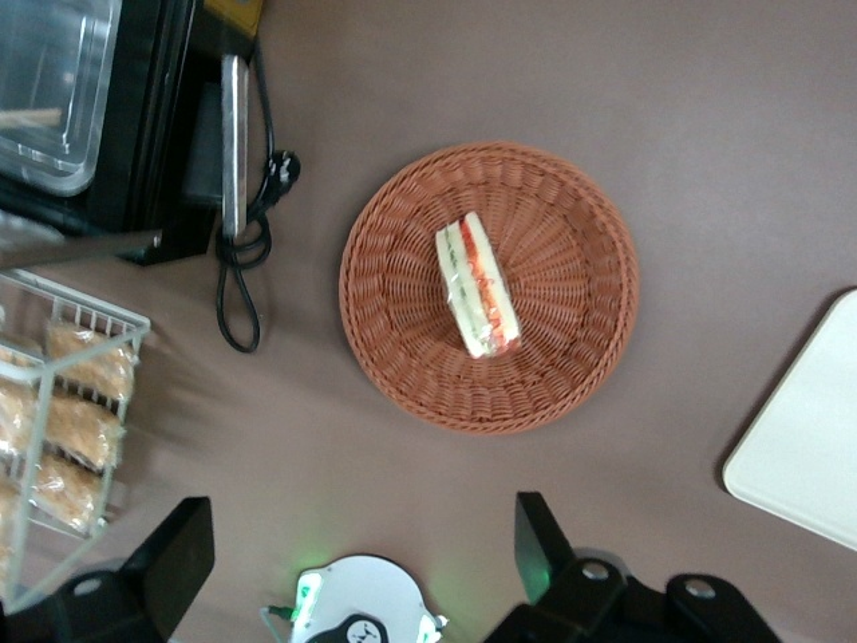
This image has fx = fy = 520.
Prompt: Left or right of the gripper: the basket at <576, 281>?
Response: Right

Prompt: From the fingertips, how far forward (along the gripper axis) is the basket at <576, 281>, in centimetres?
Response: 38.9 cm

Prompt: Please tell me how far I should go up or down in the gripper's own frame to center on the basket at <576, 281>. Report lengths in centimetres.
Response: 3.7 cm up

